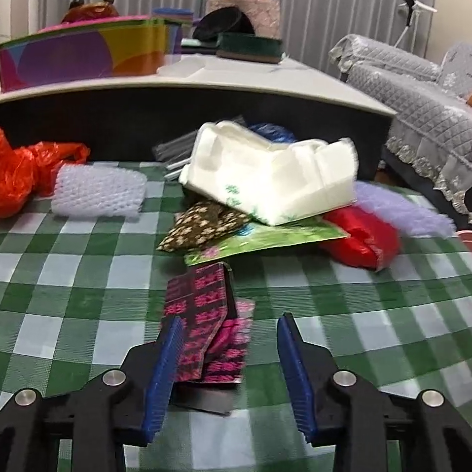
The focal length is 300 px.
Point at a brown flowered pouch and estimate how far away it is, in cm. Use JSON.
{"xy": [201, 224], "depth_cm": 20.9}
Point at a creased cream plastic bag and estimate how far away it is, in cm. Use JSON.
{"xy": [275, 180], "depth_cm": 25.6}
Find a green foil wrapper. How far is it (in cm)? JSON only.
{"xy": [271, 239], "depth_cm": 20.9}
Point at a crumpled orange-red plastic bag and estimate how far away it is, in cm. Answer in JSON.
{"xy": [9, 175], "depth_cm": 21.5}
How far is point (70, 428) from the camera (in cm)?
6.1
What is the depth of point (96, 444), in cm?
5.1
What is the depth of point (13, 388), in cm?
12.9
